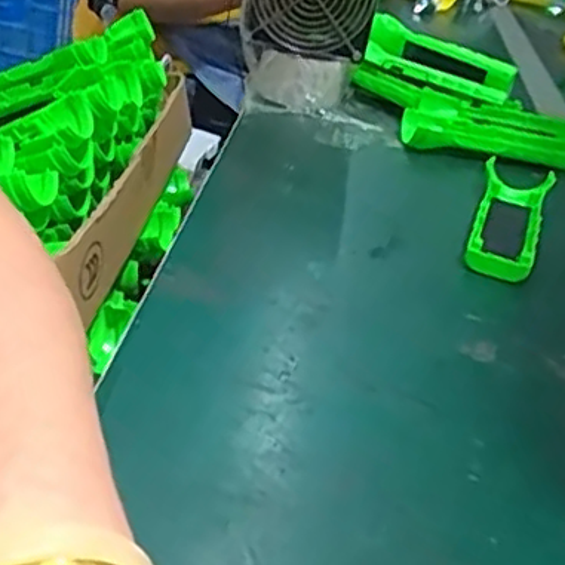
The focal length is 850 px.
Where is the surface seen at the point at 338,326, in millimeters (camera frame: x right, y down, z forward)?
(33, 26, 508)

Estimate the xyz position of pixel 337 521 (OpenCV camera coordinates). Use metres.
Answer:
(0.023, 0.100, 0.371)

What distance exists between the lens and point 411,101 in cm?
85.4

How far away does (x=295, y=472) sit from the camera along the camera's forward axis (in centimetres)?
39.3

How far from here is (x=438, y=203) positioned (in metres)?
0.700

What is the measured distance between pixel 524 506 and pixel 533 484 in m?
0.018

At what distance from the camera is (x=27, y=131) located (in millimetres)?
629

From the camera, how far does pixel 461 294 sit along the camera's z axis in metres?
0.569

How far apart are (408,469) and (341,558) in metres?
0.070

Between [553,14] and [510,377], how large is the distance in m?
1.371

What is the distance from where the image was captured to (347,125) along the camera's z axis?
831 millimetres

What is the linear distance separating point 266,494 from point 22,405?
0.508 ft

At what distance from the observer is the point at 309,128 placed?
2.686ft

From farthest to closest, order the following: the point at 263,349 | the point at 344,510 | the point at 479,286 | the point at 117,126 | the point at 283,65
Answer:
1. the point at 283,65
2. the point at 117,126
3. the point at 479,286
4. the point at 263,349
5. the point at 344,510

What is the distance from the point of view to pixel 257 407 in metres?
0.429

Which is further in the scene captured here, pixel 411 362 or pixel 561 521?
pixel 411 362

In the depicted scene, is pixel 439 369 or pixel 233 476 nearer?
pixel 233 476

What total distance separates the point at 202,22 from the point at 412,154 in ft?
2.197

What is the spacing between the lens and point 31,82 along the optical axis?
763 mm

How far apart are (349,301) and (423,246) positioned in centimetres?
10.7

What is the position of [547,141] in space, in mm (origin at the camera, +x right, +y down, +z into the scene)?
(250, -134, 820)

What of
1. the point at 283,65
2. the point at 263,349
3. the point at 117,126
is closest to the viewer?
the point at 263,349

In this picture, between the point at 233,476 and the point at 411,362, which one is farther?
the point at 411,362
